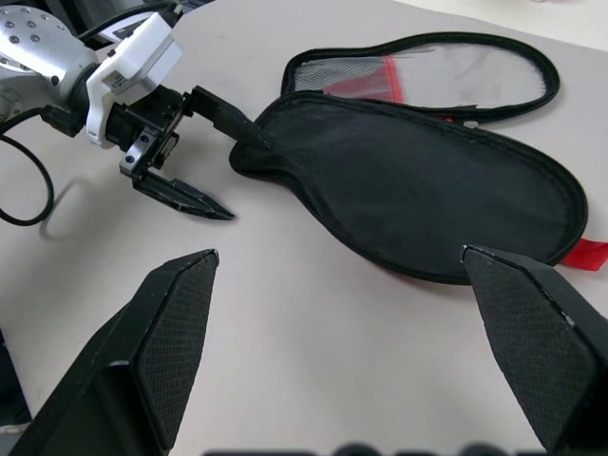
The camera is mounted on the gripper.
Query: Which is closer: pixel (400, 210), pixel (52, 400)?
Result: It's pixel (52, 400).
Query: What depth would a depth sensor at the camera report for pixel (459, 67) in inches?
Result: The depth is 15.5 inches.
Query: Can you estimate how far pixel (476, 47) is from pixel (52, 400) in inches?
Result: About 19.1 inches, straight-line.
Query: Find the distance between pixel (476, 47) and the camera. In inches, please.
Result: Estimated at 16.3 inches.
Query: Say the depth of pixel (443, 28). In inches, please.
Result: 17.7 inches from the camera.
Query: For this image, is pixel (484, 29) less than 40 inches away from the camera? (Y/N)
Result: Y.
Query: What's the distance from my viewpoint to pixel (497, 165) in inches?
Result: Roughly 11.6 inches.
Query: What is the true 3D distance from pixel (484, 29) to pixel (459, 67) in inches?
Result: It comes to 3.7 inches.
